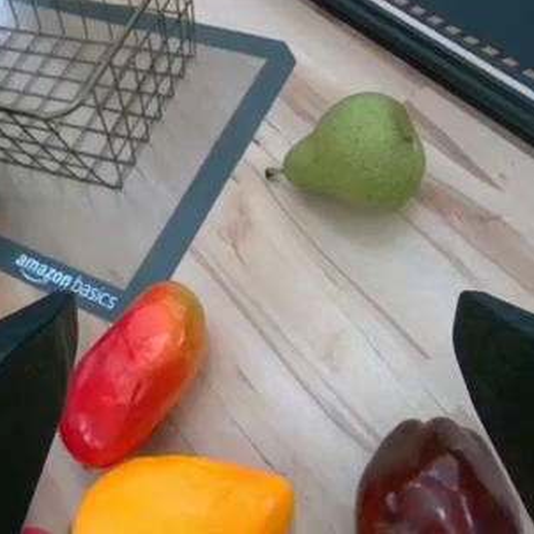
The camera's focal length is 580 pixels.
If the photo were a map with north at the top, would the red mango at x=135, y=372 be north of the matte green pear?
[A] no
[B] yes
[A] no
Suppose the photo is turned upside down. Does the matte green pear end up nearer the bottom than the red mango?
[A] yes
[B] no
[A] yes
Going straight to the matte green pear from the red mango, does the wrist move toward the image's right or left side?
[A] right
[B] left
[A] right
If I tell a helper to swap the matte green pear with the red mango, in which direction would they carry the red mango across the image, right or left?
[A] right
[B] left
[A] right
